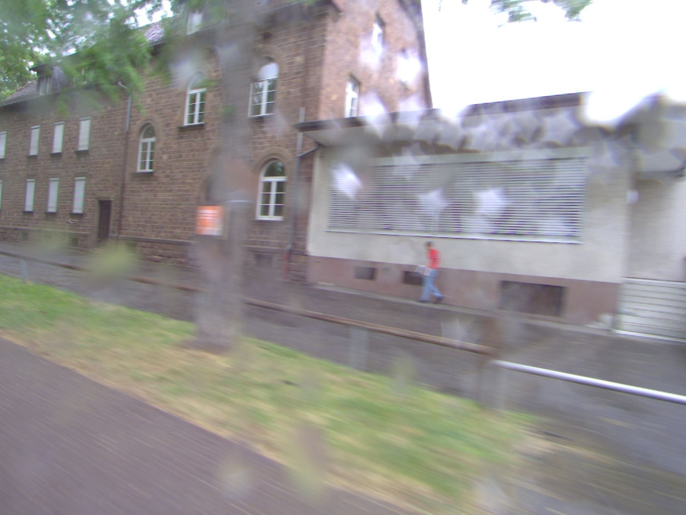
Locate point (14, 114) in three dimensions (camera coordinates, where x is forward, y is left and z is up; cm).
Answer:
(2626, 2108, 882)

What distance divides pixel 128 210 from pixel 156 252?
10.3ft

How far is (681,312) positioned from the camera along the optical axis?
1017 centimetres

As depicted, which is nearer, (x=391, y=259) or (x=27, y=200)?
(x=391, y=259)

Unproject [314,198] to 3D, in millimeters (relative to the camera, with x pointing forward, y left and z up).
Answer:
(14838, 994, 1982)

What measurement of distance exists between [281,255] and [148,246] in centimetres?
770

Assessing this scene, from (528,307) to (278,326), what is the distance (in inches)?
290

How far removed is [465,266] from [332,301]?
164 inches

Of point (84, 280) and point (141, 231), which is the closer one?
point (84, 280)

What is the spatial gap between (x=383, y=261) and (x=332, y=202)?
107 inches

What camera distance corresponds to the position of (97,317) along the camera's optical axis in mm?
6088

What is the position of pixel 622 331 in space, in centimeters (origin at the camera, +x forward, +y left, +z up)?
(956, -610, -157)

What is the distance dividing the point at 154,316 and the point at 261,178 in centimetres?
1054

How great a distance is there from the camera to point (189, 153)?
18120 mm

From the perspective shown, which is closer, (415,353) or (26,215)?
(415,353)

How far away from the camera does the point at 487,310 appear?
11.9 m

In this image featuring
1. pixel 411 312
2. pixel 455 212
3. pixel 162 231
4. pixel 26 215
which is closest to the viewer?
pixel 411 312

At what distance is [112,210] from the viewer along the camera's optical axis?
20627mm

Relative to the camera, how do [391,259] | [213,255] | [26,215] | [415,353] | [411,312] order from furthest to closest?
[26,215] → [391,259] → [411,312] → [415,353] → [213,255]

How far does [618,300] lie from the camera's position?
34.6 feet

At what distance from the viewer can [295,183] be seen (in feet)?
49.9

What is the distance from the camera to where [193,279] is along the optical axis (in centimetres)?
1287

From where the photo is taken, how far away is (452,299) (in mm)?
12372
